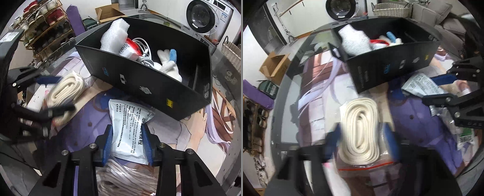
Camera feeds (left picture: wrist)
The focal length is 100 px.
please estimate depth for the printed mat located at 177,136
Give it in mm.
approximately 110 millimetres

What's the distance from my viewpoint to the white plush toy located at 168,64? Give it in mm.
approximately 126 millimetres

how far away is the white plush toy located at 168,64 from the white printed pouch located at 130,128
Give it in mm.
approximately 108 millimetres

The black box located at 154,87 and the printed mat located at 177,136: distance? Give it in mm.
approximately 81 millimetres

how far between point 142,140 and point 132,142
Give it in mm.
approximately 13 millimetres

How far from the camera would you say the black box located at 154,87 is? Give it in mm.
approximately 93 millimetres

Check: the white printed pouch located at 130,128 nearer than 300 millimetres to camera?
yep

